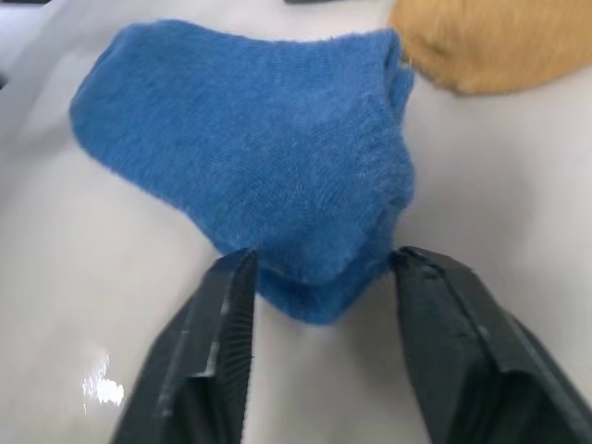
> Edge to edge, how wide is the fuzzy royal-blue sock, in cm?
8.9
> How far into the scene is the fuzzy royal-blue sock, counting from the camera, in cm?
11.6
